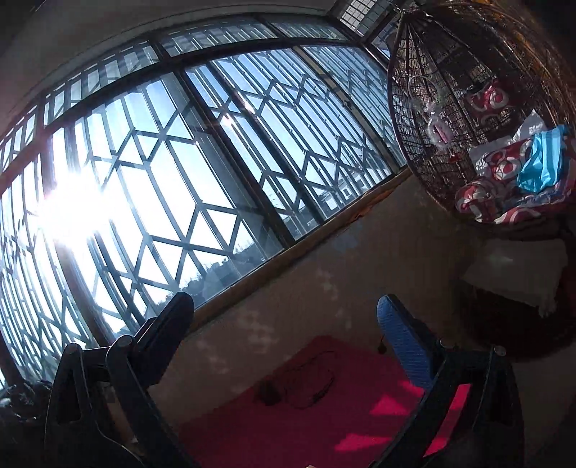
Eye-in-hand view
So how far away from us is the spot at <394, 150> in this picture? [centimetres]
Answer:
126.3 cm.
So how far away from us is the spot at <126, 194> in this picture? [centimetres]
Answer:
80.3 cm.
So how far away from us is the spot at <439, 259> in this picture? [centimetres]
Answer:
105.2 cm.
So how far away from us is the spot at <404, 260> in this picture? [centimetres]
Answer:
95.2 cm.
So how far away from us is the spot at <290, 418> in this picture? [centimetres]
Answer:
39.1 cm.
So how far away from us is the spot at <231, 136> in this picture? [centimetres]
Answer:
96.6 cm.
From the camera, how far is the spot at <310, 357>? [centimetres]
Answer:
61.3 cm.
